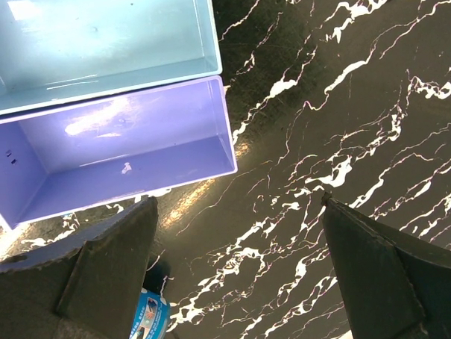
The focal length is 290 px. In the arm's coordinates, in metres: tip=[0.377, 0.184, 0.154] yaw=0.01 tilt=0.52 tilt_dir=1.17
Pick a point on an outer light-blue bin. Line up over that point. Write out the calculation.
Outer light-blue bin: at (80, 42)
Going straight down, the gripper lands at: (206, 131)
Offset right in the image ≈ -0.095 m
Offset up in the image ≈ 0.079 m
Image right, in the arm's axes = (cos(yaw), sin(yaw)) = (cos(0.01), sin(0.01)) = (1.000, 0.010)
Image up, in the arm's axes = (-sin(yaw), cos(yaw)) = (-0.010, 1.000)
Move = offset right × image right + offset up × image up = -0.095 × (1.000, 0.010) + 0.079 × (-0.010, 1.000) = (-0.096, 0.078) m
Target = tip + move = (0.377, 0.184) + (-0.096, 0.078) = (0.281, 0.262) m
Length of the move = √((-0.096)² + 0.078²) = 0.124 m
Lined up before moving (within 0.02 m)? 0.124 ≥ 0.02, so no
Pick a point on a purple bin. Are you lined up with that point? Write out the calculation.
Purple bin: at (78, 156)
Going straight down, the gripper lands at: (206, 131)
Offset right in the image ≈ -0.116 m
Offset up in the image ≈ -0.015 m
Image right, in the arm's axes = (cos(yaw), sin(yaw)) = (cos(0.01), sin(0.01)) = (1.000, 0.010)
Image up, in the arm's axes = (-sin(yaw), cos(yaw)) = (-0.010, 1.000)
Move = offset right × image right + offset up × image up = -0.116 × (1.000, 0.010) + (-0.015) × (-0.010, 1.000) = (-0.116, -0.016) m
Target = tip + move = (0.377, 0.184) + (-0.116, -0.016) = (0.261, 0.168) m
Length of the move = √((-0.116)² + (-0.016)²) = 0.117 m
Lined up (within 0.02 m)? 0.117 ≥ 0.02, so no
